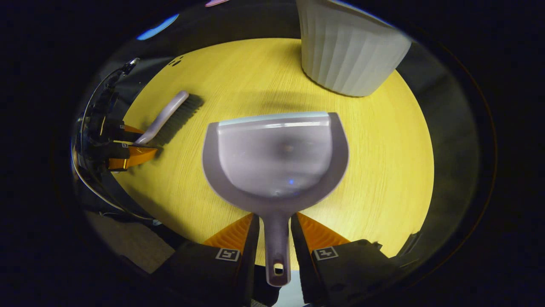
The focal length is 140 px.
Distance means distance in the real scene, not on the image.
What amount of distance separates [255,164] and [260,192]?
0.044 metres

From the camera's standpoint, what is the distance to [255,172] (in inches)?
7.28

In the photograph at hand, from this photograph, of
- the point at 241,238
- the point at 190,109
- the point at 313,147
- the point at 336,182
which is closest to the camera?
the point at 241,238

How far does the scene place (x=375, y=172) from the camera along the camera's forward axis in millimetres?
180

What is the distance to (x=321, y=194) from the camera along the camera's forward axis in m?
0.147

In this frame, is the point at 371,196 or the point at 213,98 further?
the point at 213,98

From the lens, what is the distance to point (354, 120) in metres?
0.210

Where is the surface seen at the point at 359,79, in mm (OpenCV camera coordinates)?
(145, -147, 160)

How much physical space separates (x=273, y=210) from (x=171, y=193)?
212 mm

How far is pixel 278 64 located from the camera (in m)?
0.273

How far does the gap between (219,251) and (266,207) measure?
3.64 inches

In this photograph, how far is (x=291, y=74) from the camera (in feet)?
0.850

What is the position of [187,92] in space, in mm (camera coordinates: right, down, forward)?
(-177, -149, 209)

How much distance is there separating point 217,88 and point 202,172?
8.83 inches

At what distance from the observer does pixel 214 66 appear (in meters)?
0.298

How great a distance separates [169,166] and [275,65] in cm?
36.4

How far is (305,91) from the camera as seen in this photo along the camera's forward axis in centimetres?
24.2

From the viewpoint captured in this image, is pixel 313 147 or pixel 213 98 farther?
pixel 213 98

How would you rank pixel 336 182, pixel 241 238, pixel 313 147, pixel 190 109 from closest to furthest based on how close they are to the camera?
pixel 241 238 → pixel 336 182 → pixel 313 147 → pixel 190 109

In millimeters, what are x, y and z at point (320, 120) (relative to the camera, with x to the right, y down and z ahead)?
(68, -59, 180)

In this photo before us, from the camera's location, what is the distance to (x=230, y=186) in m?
0.175

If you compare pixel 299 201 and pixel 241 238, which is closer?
pixel 241 238

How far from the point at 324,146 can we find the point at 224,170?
0.147 meters
